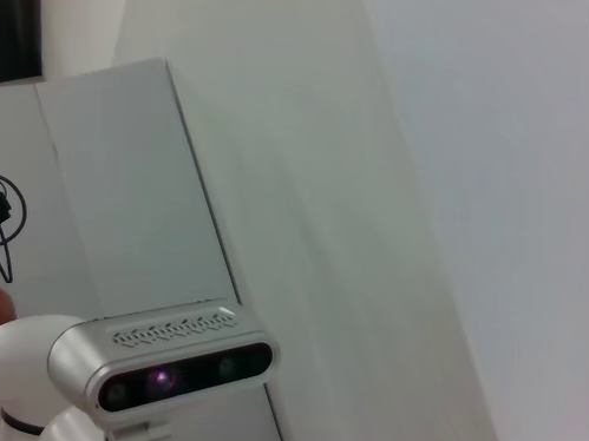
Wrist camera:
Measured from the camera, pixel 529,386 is 71.7 centimetres away.
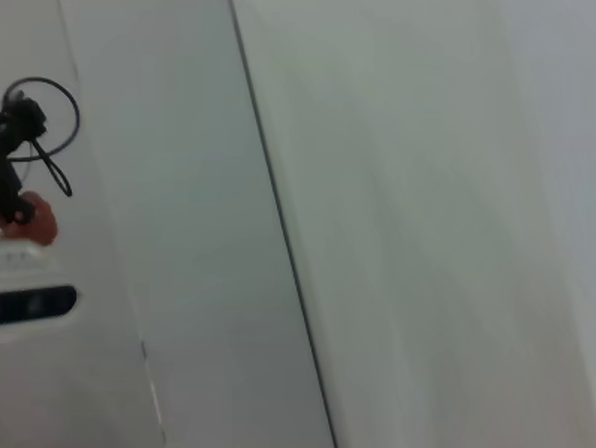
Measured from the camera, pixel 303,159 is 161.2 centimetres away.
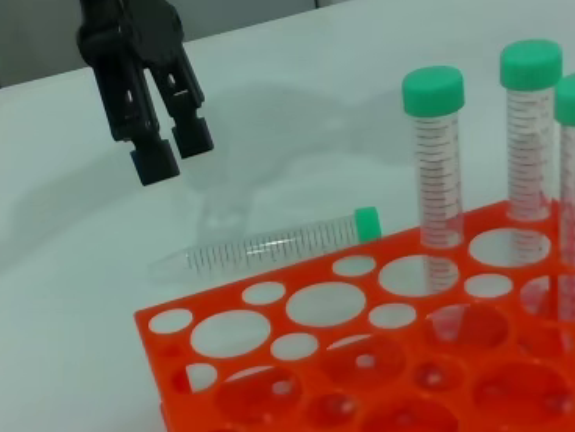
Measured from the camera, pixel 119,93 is 46.7 centimetres away.
